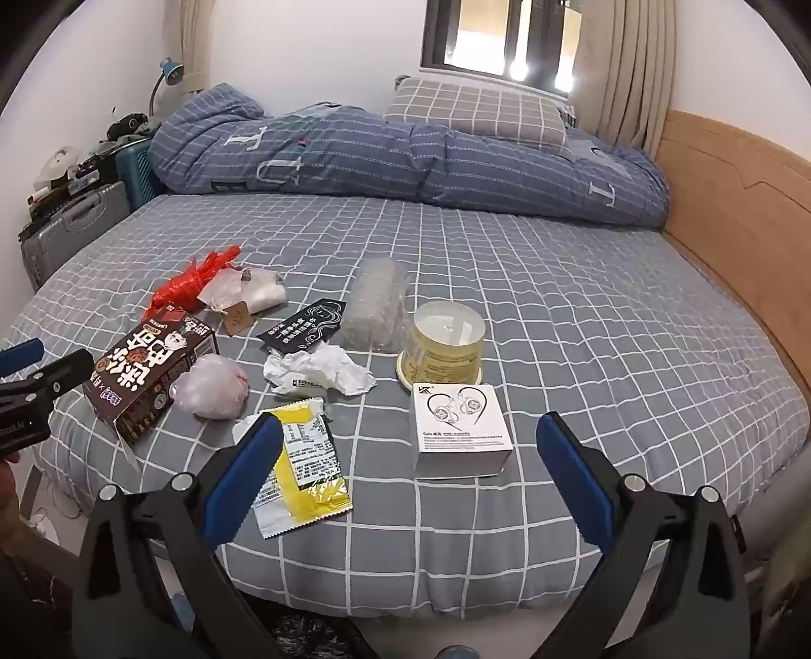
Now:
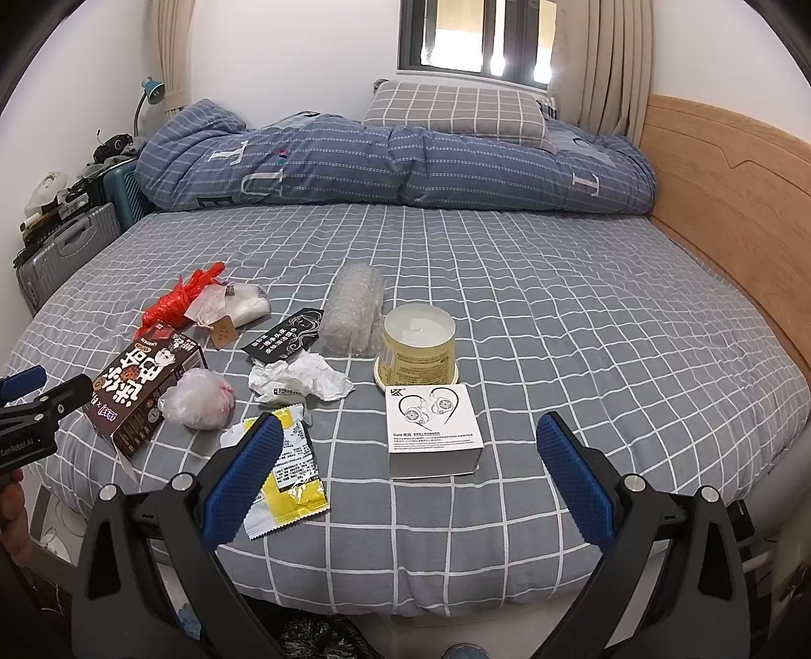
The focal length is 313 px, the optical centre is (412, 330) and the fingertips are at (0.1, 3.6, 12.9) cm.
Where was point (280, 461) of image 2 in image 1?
[299, 457]
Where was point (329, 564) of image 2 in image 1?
[348, 566]
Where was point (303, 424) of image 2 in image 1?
[324, 419]
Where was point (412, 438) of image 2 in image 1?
[443, 438]
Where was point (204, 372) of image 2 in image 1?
[219, 359]
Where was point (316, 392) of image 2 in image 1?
[337, 385]
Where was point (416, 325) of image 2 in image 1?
[447, 323]
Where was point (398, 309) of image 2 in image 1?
[426, 306]
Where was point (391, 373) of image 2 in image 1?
[418, 370]
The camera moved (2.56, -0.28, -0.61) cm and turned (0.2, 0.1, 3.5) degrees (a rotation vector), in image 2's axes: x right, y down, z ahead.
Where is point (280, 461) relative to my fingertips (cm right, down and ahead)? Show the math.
Same point in image 1: (299, 457)
Lens distortion: too large to triangulate
Depth: about 21.4 cm
Right of the camera: about -10.4 cm
Down from the camera: about 10.3 cm
Offset = (right, down, depth) - fingertips = (-10.4, 10.3, 21.4) - (0.1, 3.6, 12.9) = (-10.5, 6.7, 8.5) cm
If I closed now, would that point be between the fingertips? no
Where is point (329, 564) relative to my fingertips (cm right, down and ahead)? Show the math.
Same point in image 1: (348, 566)
Lens distortion: too large to triangulate
Depth: about 17.2 cm
Right of the camera: about -6.0 cm
Down from the camera: about 16.8 cm
Offset = (right, down, depth) - fingertips = (-6.0, 16.8, 17.2) - (0.1, 3.6, 12.9) = (-6.1, 13.2, 4.3) cm
If I closed now, would that point be between the fingertips? no
